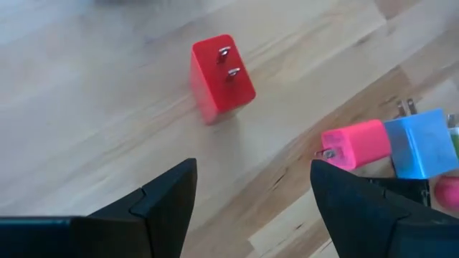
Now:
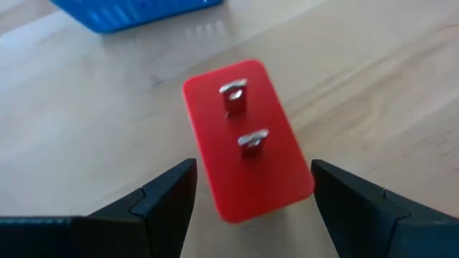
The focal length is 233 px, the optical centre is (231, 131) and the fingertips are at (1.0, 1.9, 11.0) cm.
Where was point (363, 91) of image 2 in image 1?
[280, 53]
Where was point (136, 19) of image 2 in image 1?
out of view
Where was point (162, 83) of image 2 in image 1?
[152, 42]
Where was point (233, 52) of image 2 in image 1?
[202, 22]
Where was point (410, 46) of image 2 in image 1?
[307, 26]
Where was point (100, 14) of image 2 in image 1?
out of view
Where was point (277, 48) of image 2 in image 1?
[231, 20]
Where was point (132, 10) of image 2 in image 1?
out of view
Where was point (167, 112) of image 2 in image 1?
[159, 63]
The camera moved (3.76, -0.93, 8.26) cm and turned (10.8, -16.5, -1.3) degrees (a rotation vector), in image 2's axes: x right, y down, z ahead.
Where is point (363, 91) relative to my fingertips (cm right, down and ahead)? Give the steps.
In image 1: (280, 53)
Lens distortion: small
Corrected for the turn = (280, 53) rotated by (-10.8, 16.5, 1.3) degrees = (354, 96)
Disparity in x = 354 - 363 = -9 px, too small to triangulate
Depth ≈ 14.2 cm
Right of the camera ≈ 8.2 cm
Down from the camera ≈ -2.5 cm
Offset = (right, down, depth) - fingertips = (8.2, -2.5, 14.2) - (1.0, 1.9, 11.0) = (7.2, -4.4, 3.2) cm
Is that point where the fingertips would close? no
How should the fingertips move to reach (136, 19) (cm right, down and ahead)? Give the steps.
In image 1: out of view, so can't triangulate
Depth ≈ 14.0 cm
Right of the camera = (x - centre x) · depth / focal length = (136 - 231) · 14.0 / 233 = -5.7 cm
Down from the camera = (y - centre y) · depth / focal length = (19 - 131) · 14.0 / 233 = -6.7 cm
Offset = (right, down, depth) - fingertips = (-5.7, -6.7, 14.0) - (1.0, 1.9, 11.0) = (-6.7, -8.6, 3.0) cm
Is that point where the fingertips would close? no
